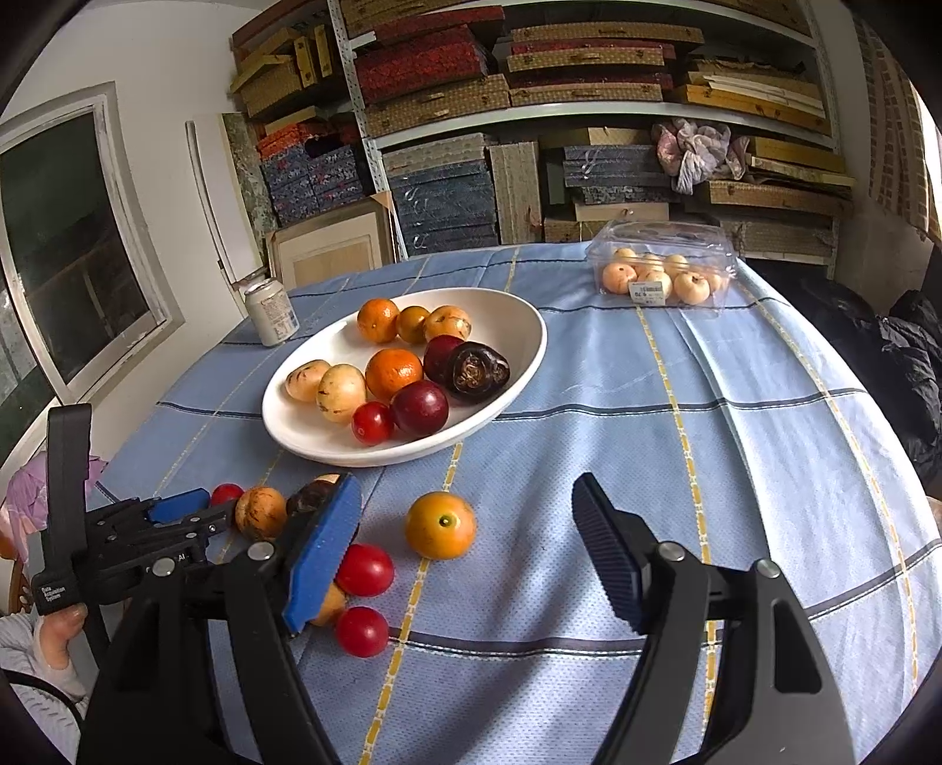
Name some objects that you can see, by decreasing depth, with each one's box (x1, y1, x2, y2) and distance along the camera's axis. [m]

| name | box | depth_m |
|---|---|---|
| patterned storage box | [383, 133, 487, 178] | 1.114 |
| patterned storage box | [367, 75, 510, 137] | 0.921 |
| white beverage can | [245, 278, 299, 347] | 0.441 |
| pale yellow fruit | [602, 261, 637, 295] | 0.379 |
| clear plastic fruit container | [586, 220, 736, 311] | 0.364 |
| pale yellow fruit | [664, 254, 688, 278] | 0.357 |
| white oval plate | [262, 288, 547, 467] | 0.342 |
| pale yellow fruit | [674, 272, 711, 305] | 0.329 |
| pale yellow fruit | [284, 360, 330, 403] | 0.296 |
| pale yellow fruit | [317, 364, 366, 424] | 0.259 |
| red cherry tomato | [351, 401, 394, 445] | 0.242 |
| red cherry tomato | [335, 543, 394, 597] | 0.161 |
| red cherry tomato | [335, 606, 389, 658] | 0.136 |

